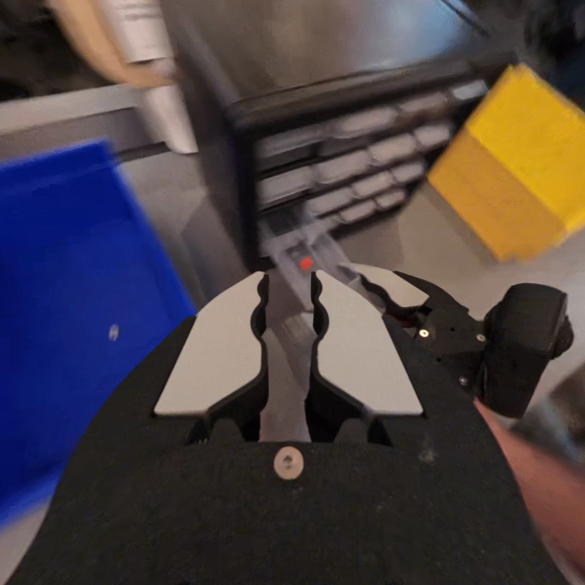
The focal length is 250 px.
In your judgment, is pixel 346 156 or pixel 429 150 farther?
pixel 429 150

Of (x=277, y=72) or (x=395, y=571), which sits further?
(x=277, y=72)

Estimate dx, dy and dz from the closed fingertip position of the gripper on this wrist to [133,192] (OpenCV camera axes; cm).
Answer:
(-23.2, -13.8, 21.7)

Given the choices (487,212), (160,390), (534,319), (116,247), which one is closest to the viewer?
(160,390)

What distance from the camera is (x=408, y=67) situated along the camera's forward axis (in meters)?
0.175

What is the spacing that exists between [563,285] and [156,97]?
2.465 feet

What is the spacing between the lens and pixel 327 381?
0.228ft

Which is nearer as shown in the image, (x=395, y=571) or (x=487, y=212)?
(x=395, y=571)

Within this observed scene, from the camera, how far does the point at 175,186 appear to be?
373mm

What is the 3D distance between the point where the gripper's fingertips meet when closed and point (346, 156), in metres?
0.150

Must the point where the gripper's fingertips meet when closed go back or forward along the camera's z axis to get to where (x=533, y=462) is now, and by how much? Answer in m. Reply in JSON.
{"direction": "forward", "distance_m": 0.095}

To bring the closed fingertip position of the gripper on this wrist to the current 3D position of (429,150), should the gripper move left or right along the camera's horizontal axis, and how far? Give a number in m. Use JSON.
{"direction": "right", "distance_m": 0.165}

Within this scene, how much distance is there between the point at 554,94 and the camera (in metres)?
0.394

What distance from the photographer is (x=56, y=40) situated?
4.662ft

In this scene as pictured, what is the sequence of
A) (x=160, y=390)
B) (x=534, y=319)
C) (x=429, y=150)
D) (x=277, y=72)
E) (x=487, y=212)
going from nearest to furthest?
(x=160, y=390)
(x=534, y=319)
(x=277, y=72)
(x=429, y=150)
(x=487, y=212)

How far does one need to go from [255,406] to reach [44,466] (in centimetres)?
30.5

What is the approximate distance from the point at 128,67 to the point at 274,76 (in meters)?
0.227

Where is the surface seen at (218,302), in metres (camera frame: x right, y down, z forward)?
(-0.031, 0.004, 0.101)

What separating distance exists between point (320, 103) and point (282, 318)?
0.227 m

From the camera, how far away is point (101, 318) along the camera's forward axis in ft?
0.947

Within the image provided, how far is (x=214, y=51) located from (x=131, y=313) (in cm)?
26.8

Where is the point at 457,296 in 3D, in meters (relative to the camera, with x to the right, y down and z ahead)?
(0.245, 0.006, 0.365)

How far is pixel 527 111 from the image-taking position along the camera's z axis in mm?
426

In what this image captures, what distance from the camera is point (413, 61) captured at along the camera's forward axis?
17.7cm

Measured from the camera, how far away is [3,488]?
20.4 centimetres

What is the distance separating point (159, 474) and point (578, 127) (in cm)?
65.2

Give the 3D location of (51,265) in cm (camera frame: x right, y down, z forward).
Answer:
(-29.7, -3.3, 30.3)
